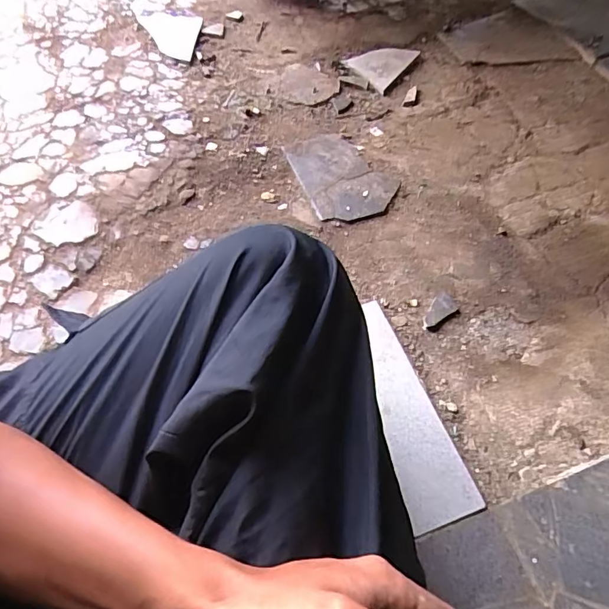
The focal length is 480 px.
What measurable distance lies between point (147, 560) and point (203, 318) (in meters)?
0.146

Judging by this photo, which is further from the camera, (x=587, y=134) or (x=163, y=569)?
(x=587, y=134)

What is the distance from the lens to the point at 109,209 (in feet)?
2.319

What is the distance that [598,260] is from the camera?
0.616m

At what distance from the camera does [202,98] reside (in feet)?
2.815

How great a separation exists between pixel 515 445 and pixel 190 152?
629mm

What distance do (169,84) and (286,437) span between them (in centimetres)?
78.6

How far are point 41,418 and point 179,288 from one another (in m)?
0.132

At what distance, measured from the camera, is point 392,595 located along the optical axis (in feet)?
0.768

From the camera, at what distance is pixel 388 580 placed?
0.238 meters

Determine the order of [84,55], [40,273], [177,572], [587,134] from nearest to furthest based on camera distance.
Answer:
[177,572], [40,273], [587,134], [84,55]

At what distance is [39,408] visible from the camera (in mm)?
342

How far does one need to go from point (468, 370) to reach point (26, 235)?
630mm

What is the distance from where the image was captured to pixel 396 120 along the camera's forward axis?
0.812 meters

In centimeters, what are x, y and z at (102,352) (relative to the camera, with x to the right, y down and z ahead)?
(-14.9, 3.5, 35.1)

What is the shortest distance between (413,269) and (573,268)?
0.202m

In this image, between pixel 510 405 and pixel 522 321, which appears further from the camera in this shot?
pixel 522 321

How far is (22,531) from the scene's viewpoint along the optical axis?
0.251 meters

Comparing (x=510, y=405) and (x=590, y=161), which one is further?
(x=590, y=161)

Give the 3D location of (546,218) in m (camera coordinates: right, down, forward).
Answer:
(0.338, -0.121, 0.664)

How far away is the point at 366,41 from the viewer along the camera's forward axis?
36.50 inches

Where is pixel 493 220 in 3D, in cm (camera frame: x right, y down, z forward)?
(26.7, -11.9, 67.0)

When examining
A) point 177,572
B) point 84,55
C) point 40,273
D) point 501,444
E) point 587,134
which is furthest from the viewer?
point 84,55
